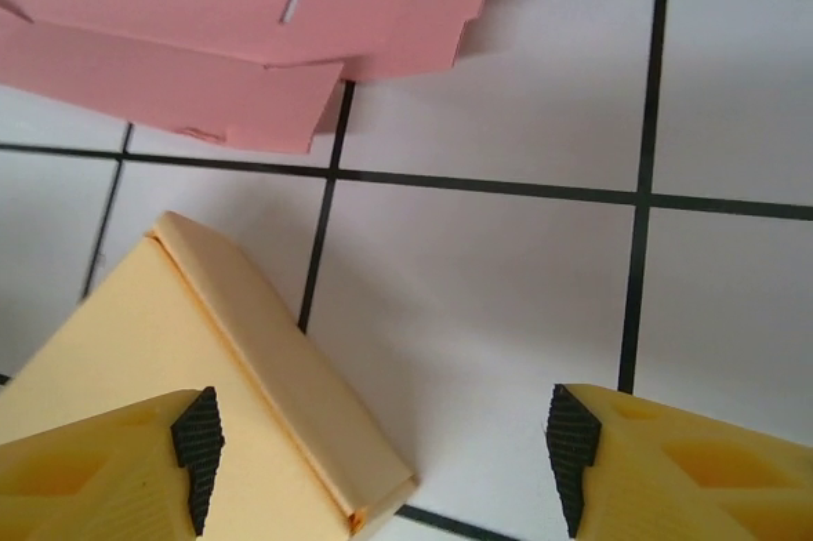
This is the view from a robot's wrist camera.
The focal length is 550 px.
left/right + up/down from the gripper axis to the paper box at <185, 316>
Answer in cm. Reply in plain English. To center the paper box at <185, 316> on the tool axis, the gripper moves 5.4 cm left and 2.0 cm down.
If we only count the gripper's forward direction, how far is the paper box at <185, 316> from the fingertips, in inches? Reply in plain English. The remaining forward travel before the fingers are even with the paper box at <185, 316> is 2.2 in.
